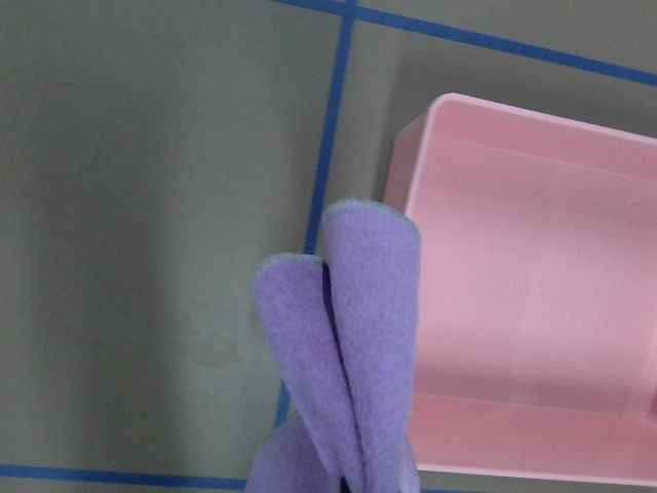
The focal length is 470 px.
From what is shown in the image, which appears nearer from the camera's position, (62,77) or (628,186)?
(62,77)

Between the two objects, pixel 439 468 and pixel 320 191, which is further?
pixel 320 191

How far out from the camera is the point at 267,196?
1.238 feet

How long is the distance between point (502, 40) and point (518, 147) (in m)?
0.089

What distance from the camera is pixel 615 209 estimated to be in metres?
0.421

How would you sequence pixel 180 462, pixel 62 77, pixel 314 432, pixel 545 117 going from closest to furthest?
pixel 314 432
pixel 545 117
pixel 62 77
pixel 180 462

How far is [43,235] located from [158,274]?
3.47 inches

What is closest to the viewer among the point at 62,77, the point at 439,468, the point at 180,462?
the point at 439,468

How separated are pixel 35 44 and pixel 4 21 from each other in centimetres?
2.5

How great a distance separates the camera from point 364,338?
0.114m

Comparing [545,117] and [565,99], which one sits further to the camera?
[565,99]

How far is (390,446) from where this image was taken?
113mm

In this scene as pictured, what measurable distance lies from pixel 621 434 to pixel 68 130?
519 mm

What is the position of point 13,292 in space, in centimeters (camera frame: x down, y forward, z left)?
(3.6, 35.9, 24.0)

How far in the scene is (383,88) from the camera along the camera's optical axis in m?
0.379

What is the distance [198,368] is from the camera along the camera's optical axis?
388mm

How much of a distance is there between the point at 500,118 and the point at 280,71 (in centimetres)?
16.7

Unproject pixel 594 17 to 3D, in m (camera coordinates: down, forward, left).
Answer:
(-0.191, 0.397, -0.223)

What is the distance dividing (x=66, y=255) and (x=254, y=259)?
141mm

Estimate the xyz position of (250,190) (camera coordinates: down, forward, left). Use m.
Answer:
(-0.043, 0.375, 0.062)

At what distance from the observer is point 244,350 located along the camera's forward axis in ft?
1.284

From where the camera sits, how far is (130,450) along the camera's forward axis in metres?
0.388

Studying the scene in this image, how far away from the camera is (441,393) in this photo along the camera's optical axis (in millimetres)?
421
